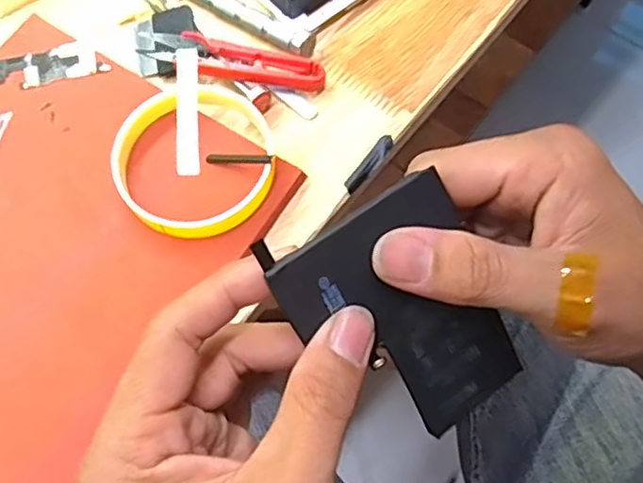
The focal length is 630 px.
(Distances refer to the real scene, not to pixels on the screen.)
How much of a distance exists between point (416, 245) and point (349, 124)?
0.556ft

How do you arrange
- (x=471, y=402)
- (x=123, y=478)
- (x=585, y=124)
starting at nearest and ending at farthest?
(x=123, y=478)
(x=471, y=402)
(x=585, y=124)

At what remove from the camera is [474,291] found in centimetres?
19.4

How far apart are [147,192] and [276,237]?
0.07m

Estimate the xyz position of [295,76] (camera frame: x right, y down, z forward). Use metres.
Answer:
(-0.015, -0.093, 0.354)

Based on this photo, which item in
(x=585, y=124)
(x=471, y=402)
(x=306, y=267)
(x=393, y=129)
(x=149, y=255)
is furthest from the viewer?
(x=585, y=124)

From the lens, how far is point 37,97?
0.35 metres

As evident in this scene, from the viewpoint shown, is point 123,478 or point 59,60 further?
point 59,60

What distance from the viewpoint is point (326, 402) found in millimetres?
179

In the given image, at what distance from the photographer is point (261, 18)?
364mm

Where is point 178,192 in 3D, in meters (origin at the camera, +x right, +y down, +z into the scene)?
(-0.076, -0.026, 0.332)

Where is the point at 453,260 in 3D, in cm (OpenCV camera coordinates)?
(4.1, 0.6, 19.5)

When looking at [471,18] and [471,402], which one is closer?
[471,402]

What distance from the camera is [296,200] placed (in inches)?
13.36

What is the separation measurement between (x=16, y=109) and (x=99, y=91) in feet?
0.15

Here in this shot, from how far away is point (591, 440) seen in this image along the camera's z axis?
45.8 centimetres

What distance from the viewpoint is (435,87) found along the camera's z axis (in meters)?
0.36

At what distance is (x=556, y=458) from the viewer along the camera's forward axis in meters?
0.47

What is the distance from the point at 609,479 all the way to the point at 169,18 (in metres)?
0.42

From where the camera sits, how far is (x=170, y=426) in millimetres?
179

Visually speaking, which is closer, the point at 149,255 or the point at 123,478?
the point at 123,478

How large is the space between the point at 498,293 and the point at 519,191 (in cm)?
3.7

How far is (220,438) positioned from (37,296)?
0.16 metres
